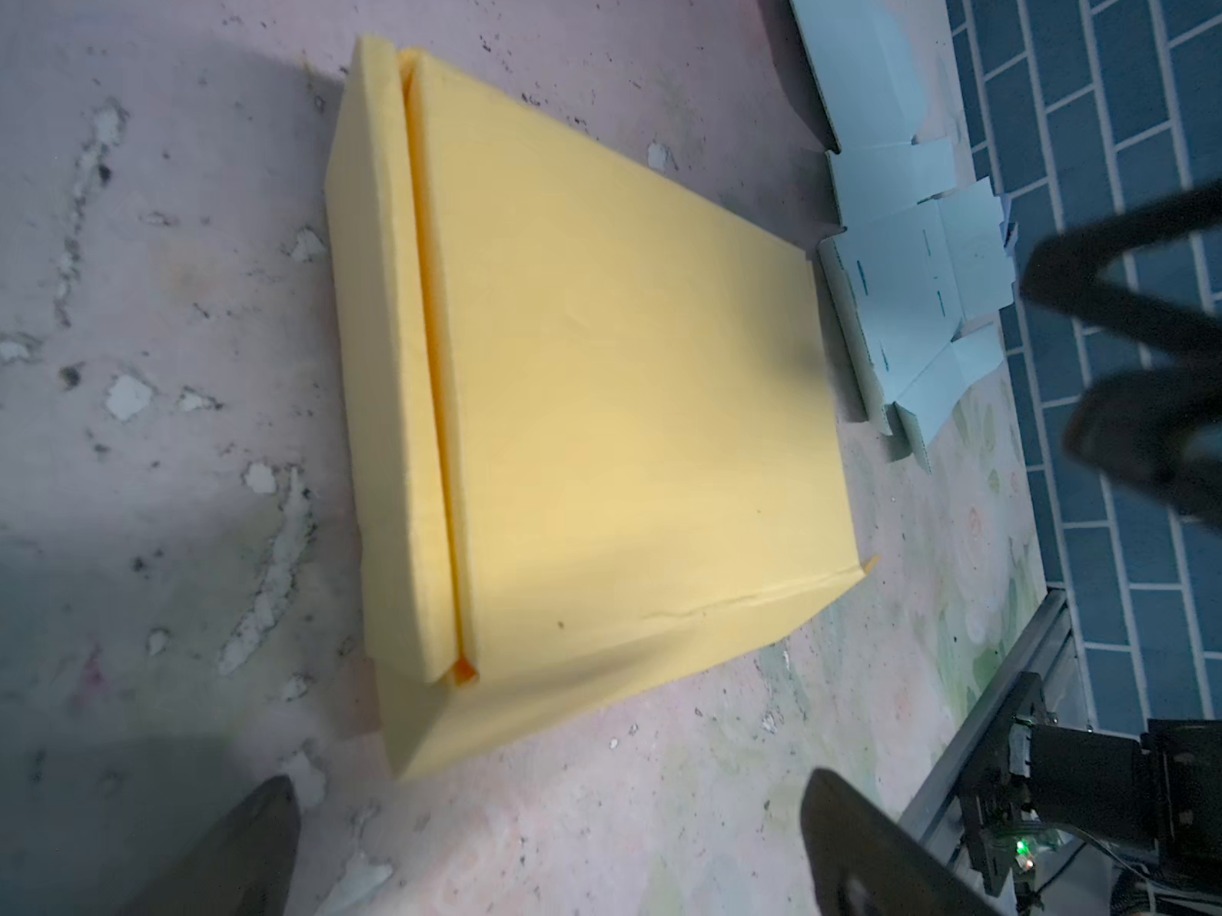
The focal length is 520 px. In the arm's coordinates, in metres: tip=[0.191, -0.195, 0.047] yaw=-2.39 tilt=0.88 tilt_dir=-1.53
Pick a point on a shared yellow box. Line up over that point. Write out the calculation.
Shared yellow box: pixel (603, 514)
Where the gripper would land: (435, 744)
Error right in the image ≈ 0.014 m
Error up in the image ≈ 0.049 m
Image right, in the arm's axes = (cos(yaw), sin(yaw)) = (cos(-2.39), sin(-2.39)) = (-0.731, -0.683)
Image up, in the arm's axes = (-sin(yaw), cos(yaw)) = (0.683, -0.731)
Move = error right · image right + error up · image up = 0.014 · (-0.731, -0.683) + 0.049 · (0.683, -0.731) = (0.023, -0.045) m
Target = tip + move = (0.191, -0.195) + (0.023, -0.045) = (0.214, -0.240) m
Length of the move = √(0.023² + (-0.045)²) = 0.051 m
Lined up to begin with (within 0.02 m)? 0.051 ≥ 0.02, so no
